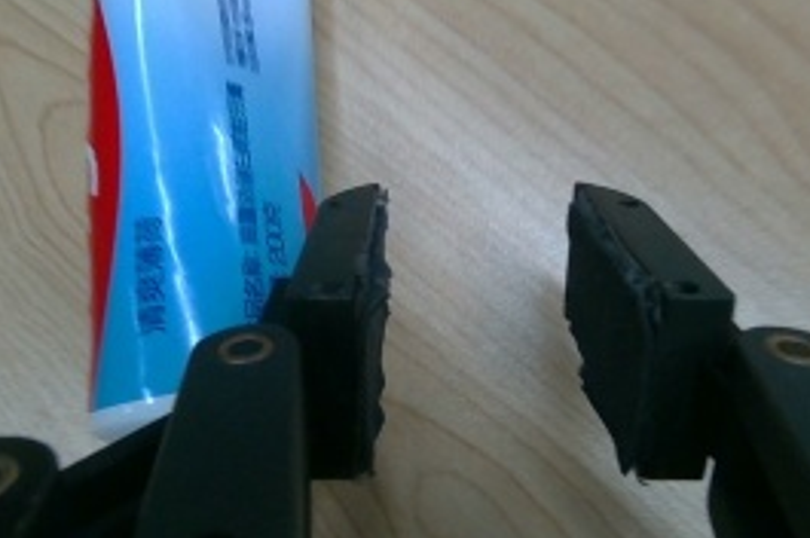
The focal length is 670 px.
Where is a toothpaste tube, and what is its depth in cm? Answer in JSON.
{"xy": [203, 132], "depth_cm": 11.7}
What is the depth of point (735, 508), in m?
0.07
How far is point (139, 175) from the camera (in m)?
0.12
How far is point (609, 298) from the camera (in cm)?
8.1
